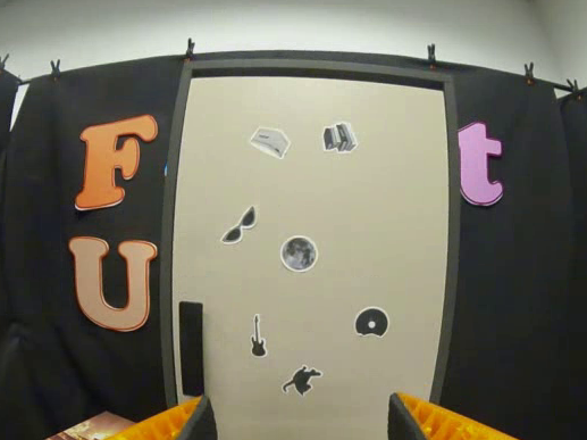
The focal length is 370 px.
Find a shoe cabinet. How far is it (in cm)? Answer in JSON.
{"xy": [313, 197], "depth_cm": 44.1}
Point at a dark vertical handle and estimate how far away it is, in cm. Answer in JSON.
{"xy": [192, 347], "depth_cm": 42.3}
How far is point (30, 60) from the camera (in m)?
1.231
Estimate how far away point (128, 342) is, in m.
0.928
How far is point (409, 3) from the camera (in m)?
1.285
